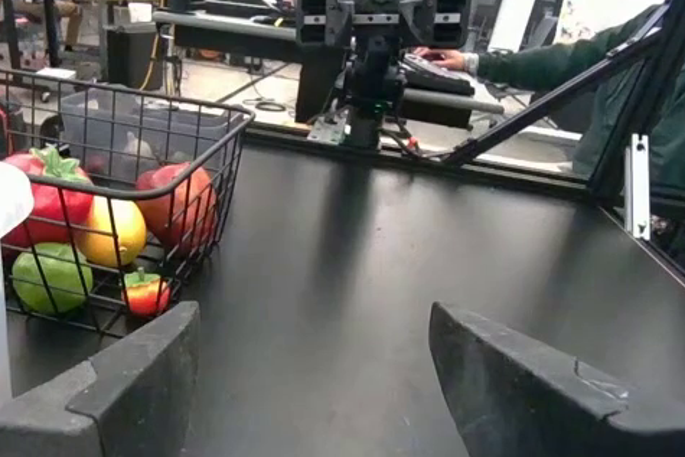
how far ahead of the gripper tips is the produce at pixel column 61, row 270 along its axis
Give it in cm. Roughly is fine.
19 centimetres.
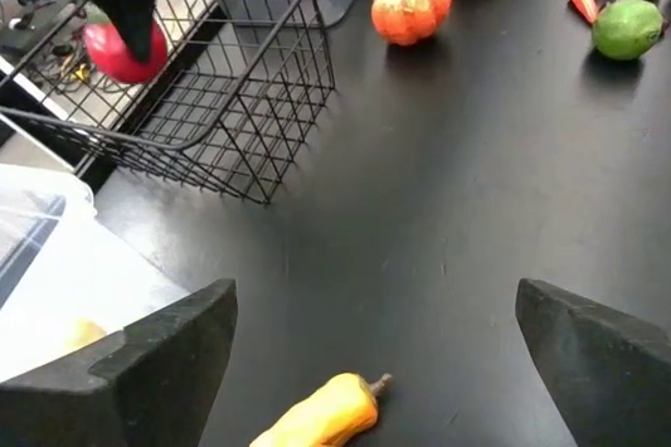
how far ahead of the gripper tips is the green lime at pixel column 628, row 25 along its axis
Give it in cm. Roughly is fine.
27 centimetres.
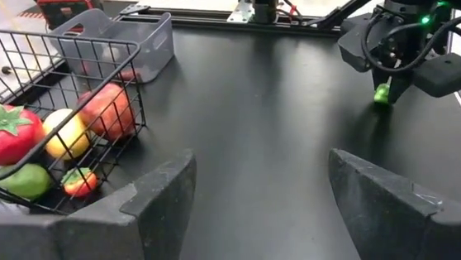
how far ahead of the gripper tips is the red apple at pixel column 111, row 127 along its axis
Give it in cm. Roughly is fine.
22 centimetres.
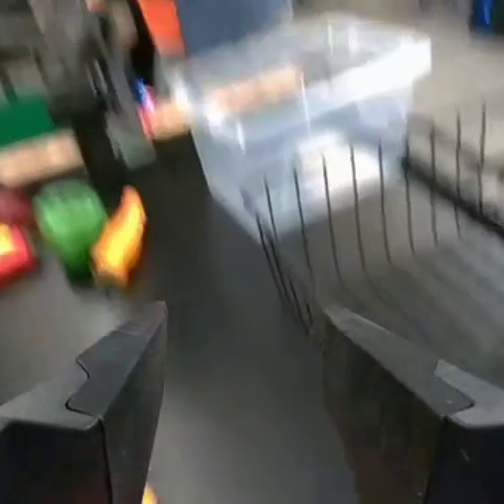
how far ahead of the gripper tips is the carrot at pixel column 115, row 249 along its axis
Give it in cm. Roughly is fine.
38 centimetres.
